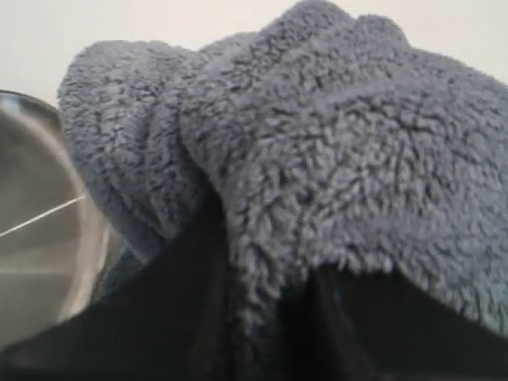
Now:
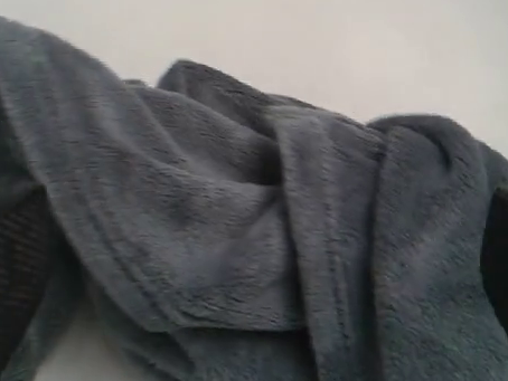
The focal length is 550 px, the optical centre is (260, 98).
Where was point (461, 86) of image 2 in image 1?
out of view
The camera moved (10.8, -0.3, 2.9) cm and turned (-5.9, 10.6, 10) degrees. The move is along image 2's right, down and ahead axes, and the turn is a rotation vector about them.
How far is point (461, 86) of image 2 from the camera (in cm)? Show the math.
In image 1: out of view, so can't triangulate
Estimated depth ≈ 33.5 cm
